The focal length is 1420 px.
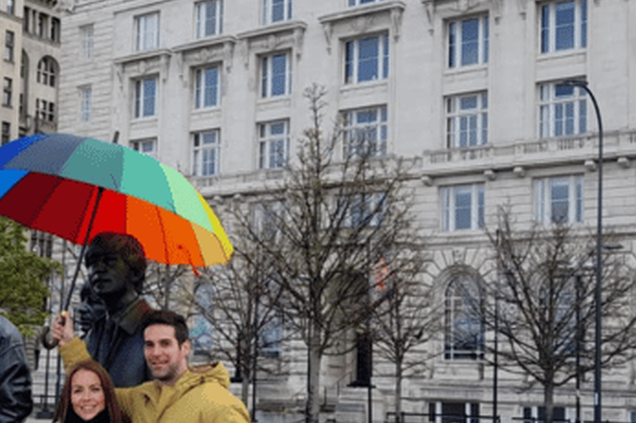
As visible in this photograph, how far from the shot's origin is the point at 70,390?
274 inches

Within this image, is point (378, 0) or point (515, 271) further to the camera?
point (378, 0)

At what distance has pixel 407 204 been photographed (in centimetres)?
4627

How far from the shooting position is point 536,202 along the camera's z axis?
2107 inches

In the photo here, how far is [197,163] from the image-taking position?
213 feet

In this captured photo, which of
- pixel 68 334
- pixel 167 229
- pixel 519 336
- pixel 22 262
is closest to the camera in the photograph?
pixel 68 334

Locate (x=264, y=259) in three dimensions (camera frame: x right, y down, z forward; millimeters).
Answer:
(-1660, 1477, 44277)

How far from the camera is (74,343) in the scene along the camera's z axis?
7.41 m

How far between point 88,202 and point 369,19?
5026 cm

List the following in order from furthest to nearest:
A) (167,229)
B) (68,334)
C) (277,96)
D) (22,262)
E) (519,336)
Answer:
(277,96), (519,336), (22,262), (167,229), (68,334)

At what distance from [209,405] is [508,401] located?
151 feet

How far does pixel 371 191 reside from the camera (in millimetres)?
41402

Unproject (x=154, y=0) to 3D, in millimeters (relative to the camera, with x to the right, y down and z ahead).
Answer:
(-7788, -10084, 67091)

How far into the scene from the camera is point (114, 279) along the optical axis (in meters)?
8.72

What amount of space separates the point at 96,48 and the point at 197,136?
27.4 feet

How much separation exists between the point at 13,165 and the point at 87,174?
1.88ft

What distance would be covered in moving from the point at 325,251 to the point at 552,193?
20.7 m

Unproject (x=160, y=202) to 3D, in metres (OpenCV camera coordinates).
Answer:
(-0.92, -0.05, 8.26)

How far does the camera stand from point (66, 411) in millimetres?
7026

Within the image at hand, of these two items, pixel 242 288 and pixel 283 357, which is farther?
pixel 283 357

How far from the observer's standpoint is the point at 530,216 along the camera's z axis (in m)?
53.3

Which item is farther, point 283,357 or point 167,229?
point 283,357

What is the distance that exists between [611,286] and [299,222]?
13987mm
